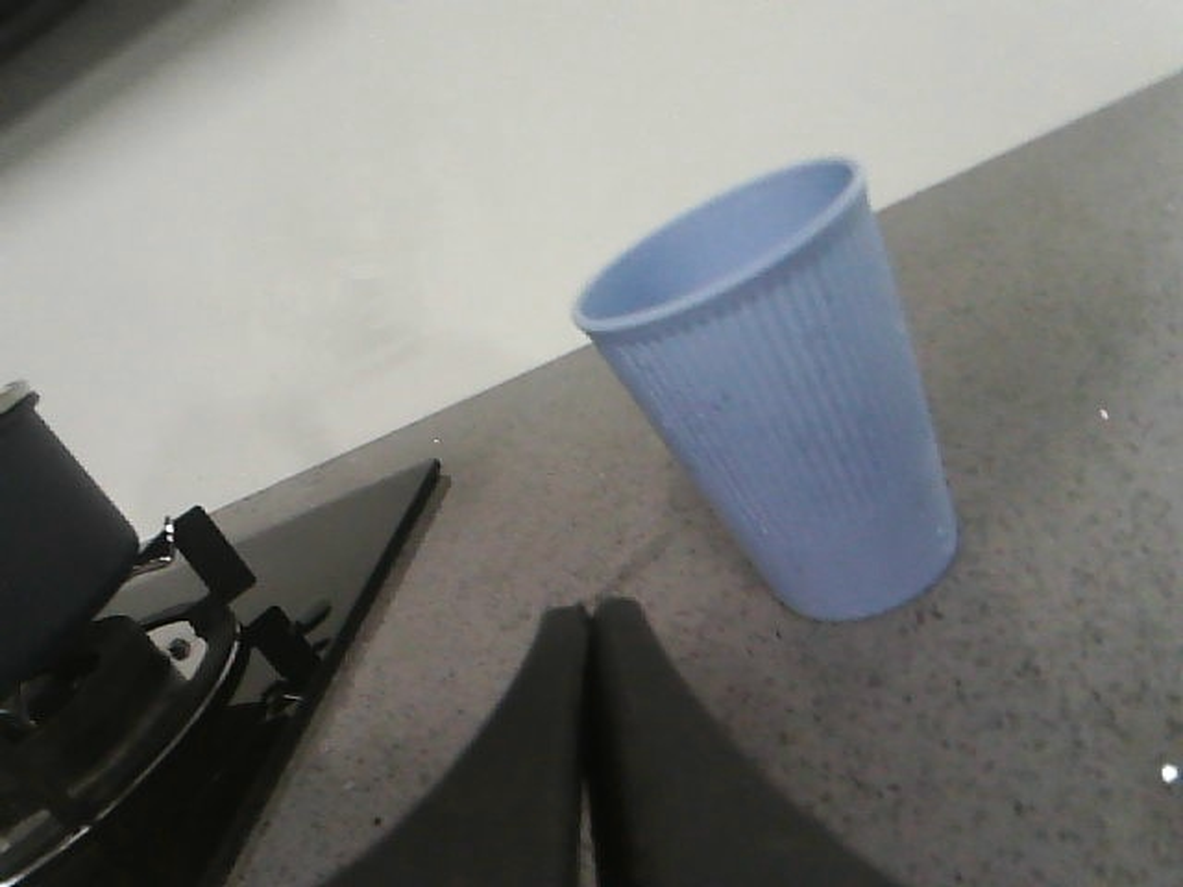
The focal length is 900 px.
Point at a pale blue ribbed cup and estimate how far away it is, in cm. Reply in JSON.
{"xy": [749, 324], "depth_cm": 20.5}
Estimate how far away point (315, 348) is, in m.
0.61
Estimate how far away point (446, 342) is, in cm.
60.2
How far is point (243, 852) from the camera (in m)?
0.30
